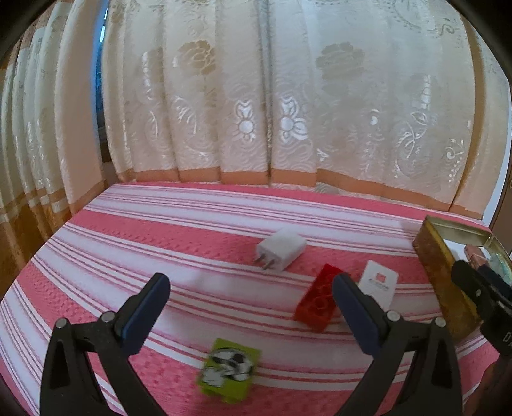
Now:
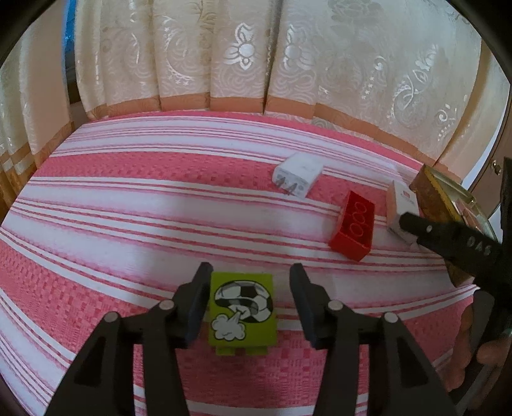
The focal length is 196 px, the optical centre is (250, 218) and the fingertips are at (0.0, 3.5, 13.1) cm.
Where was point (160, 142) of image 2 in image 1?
[171, 214]
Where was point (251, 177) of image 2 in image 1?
[239, 251]
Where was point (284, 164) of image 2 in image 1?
[265, 242]
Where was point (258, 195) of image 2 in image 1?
[240, 268]
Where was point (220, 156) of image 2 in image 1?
[217, 231]
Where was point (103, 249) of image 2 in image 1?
[114, 294]
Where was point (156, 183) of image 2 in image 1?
[163, 252]
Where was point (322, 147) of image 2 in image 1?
[318, 216]
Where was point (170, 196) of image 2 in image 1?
[171, 264]
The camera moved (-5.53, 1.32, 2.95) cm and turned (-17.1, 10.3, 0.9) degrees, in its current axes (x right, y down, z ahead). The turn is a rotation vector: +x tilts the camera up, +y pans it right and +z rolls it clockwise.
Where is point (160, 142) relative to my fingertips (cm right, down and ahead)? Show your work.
Same point in image 1: (171, 214)
Lens distortion: too large to triangulate
Depth: about 22.2 cm
Right of the camera: about -11.7 cm
Down from the camera: about -9.9 cm
From the fingertips = (right, down, depth) - fingertips = (-11.7, -9.9, 22.2) - (0.0, 3.5, 13.1) = (-11.7, -13.4, 9.1) cm
Between the fingers? no
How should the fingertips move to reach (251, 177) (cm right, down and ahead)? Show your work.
Same point in image 1: (239, 251)
Lens distortion: small
With the camera's turn undone = (239, 251) rotated by (17.1, -10.3, -0.9) degrees = (203, 192)
Parallax in x = 203 - 251 = -48 px
Pixels from centre = 203 - 250 = -47 px
Depth = (focal length * move right - pixels from centre * move ahead) / parallax = (196 * (-5.53) - (-47) * 2.95) / (-48) = (-1083.88 - (-138.65)) / (-48) = -945.23 / (-48) = 19.7 cm
Right of the camera = (x - centre x) * depth / focal length = (251 - 250) * 19.7 / 196 = 0.1 cm
Down from the camera = (y - centre y) * depth / focal length = (177 - 218) * 19.7 / 196 = -4.1 cm
From the fingertips = (right, down, depth) - fingertips = (0.1, -4.1, 19.7) - (0.0, 3.5, 13.1) = (0.1, -7.6, 6.6) cm
Between the fingers? no
